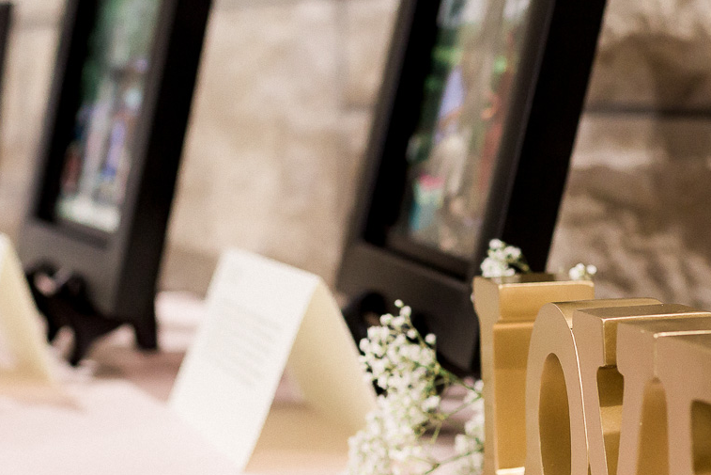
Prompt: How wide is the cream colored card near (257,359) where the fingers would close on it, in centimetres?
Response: Roughly 11.6 cm.

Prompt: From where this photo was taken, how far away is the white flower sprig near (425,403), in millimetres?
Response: Roughly 936 mm.

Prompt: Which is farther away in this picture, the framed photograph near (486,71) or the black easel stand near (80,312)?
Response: The black easel stand.

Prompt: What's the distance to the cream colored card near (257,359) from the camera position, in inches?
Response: Roughly 39.7 in.

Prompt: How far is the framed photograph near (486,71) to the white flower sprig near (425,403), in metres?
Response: Roughly 0.246 m.

